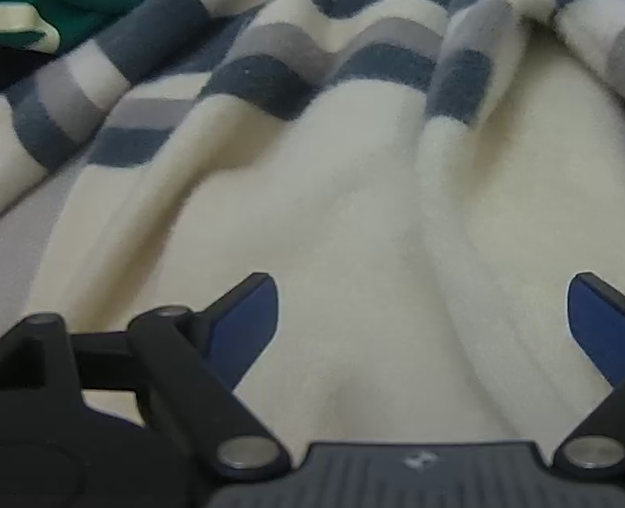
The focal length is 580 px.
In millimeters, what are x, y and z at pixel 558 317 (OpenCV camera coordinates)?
(74, 21, 171)

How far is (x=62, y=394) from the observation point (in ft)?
0.245

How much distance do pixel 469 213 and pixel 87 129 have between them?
13.17 inches

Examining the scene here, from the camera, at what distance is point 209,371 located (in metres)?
0.082

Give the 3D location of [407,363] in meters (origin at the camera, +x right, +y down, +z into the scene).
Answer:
(0.029, 0.035, 0.188)

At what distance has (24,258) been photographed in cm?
38.6

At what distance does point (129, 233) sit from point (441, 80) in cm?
17.0

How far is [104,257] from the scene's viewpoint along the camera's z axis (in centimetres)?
29.0

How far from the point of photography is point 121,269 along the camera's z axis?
0.938 ft

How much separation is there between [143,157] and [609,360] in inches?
12.14

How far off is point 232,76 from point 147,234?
101 millimetres

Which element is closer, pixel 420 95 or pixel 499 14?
pixel 499 14

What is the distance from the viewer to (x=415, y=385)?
18.2 centimetres

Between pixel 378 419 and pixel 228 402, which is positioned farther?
pixel 378 419

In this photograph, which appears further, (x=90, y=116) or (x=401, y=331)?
(x=90, y=116)

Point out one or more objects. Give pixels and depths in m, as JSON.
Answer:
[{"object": "striped sweater", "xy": [383, 144], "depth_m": 0.256}]

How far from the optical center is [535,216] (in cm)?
19.8

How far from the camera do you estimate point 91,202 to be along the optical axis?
0.353 meters
